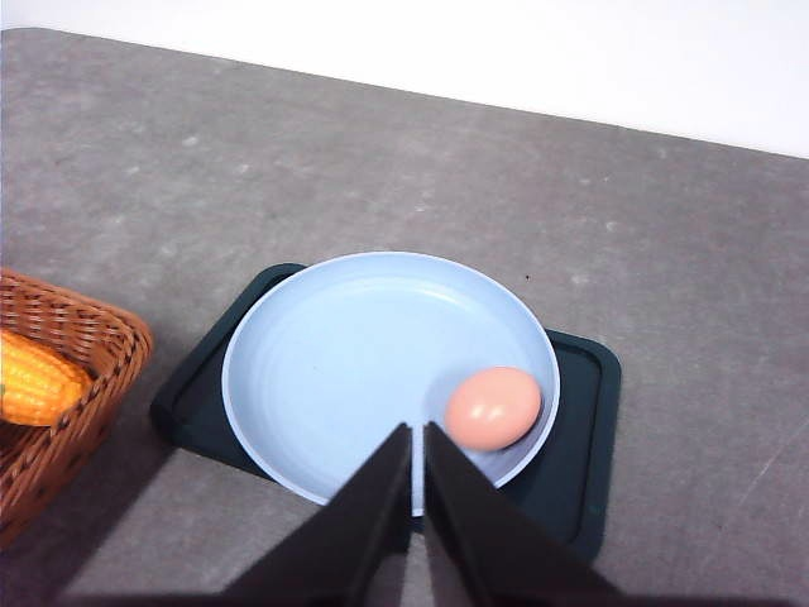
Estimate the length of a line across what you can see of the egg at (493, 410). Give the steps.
Real size ≈ 4.4 cm
Opposite edges: (470, 375), (515, 443)
Size in the image = sqrt((515 - 470)^2 + (443 - 375)^2) = 82 px
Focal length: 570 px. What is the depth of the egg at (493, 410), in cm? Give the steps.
Distance = focal length * real size / size in the image = 570 * 4.4 / 82 = 30.6 cm
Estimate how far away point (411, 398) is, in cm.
35.5
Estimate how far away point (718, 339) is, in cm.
40.9
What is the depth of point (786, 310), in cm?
43.4
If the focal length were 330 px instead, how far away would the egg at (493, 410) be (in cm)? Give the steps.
Distance = focal length * real size / size in the image = 330 * 4.4 / 82 = 17.7 cm
